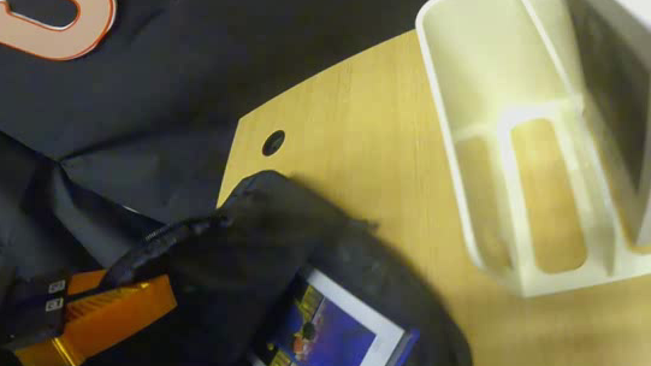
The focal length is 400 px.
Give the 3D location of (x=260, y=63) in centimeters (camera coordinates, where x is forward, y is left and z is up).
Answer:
(64.1, 12.2, 23.7)

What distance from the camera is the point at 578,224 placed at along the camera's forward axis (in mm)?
266

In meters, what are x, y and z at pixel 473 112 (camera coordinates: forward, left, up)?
(0.315, -0.124, 0.073)

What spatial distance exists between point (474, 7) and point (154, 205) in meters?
0.97

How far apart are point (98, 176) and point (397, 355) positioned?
0.92 meters

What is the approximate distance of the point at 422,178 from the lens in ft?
1.37

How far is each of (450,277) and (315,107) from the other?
0.41m

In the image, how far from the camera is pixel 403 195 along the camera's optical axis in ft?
1.39

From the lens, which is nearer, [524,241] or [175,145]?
[524,241]

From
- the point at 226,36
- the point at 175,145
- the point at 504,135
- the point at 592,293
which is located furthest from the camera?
the point at 175,145

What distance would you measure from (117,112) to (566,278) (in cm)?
82.6

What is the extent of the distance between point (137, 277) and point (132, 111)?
62.1 centimetres

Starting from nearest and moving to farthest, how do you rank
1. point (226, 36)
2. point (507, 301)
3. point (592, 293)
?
point (592, 293) → point (507, 301) → point (226, 36)

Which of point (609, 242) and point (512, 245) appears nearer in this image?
point (609, 242)

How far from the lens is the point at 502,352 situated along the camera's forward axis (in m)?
0.26

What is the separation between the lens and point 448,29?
11.18 inches

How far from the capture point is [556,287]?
256mm

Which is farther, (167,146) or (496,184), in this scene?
(167,146)

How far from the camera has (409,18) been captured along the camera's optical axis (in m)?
0.55

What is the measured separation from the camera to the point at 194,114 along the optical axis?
77.1 centimetres

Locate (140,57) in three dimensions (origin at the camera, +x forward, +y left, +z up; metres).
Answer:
(0.571, 0.327, 0.251)

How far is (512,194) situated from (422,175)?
0.12m

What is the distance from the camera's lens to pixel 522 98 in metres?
0.34
